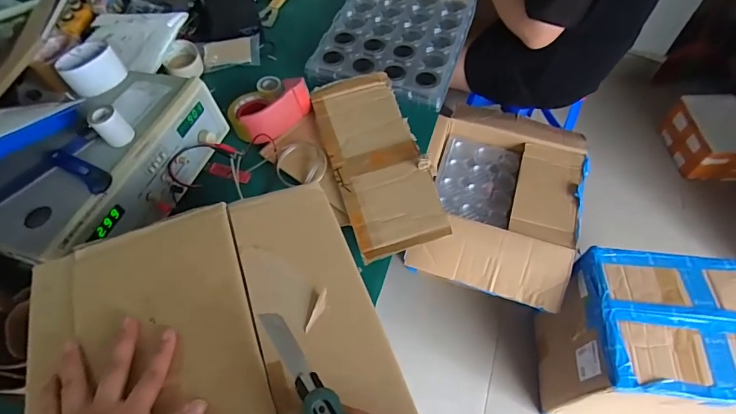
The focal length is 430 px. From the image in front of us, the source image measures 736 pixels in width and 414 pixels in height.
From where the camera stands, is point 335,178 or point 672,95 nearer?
point 335,178

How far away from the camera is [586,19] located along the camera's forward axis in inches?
39.78

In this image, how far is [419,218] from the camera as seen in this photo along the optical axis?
723 mm

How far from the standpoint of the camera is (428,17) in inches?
38.79

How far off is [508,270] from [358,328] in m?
0.719

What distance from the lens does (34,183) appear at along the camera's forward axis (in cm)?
61.0

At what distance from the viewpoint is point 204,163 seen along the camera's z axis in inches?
29.42

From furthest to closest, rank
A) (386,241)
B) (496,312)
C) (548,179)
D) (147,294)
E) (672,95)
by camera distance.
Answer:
(672,95) → (496,312) → (548,179) → (386,241) → (147,294)

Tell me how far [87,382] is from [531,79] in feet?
3.844

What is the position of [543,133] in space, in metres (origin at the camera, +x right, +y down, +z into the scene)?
(0.507, -0.212, 1.249)

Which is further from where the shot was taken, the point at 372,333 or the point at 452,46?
the point at 452,46

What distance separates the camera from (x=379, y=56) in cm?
93.9

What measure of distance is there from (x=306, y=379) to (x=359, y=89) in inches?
25.11

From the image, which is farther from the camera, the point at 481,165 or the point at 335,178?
the point at 481,165

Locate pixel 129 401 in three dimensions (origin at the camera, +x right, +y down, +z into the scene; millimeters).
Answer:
(-200, 163, 362)

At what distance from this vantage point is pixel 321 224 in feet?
1.617

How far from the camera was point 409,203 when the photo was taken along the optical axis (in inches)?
29.14

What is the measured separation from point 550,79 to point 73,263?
1.144 m

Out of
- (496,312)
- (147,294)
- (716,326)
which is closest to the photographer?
(147,294)

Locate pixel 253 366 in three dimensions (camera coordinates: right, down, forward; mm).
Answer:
(-106, 147, 399)

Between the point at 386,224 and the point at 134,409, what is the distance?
453 millimetres

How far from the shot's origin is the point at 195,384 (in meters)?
0.389

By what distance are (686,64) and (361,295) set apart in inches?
78.54
